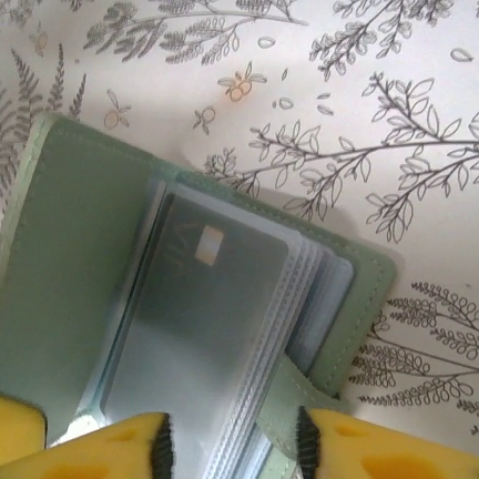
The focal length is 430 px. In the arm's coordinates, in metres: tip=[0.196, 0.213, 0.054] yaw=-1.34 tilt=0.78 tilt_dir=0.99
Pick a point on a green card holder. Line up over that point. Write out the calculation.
Green card holder: pixel (39, 340)
Where the gripper would land: (301, 402)
Error right in the image ≈ -0.064 m
Error up in the image ≈ 0.018 m
Image right, in the arm's axes = (cos(yaw), sin(yaw)) = (cos(-1.34), sin(-1.34)) = (0.229, -0.973)
Image up, in the arm's axes = (-sin(yaw), cos(yaw)) = (0.973, 0.229)
Move = error right × image right + error up × image up = -0.064 × (0.229, -0.973) + 0.018 × (0.973, 0.229) = (0.003, 0.066) m
Goal = tip + move = (0.196, 0.213) + (0.003, 0.066) = (0.199, 0.279) m
Distance to move = √(0.003² + 0.066²) = 0.066 m
Already lined up (within 0.02 m)? 0.066 ≥ 0.02, so no
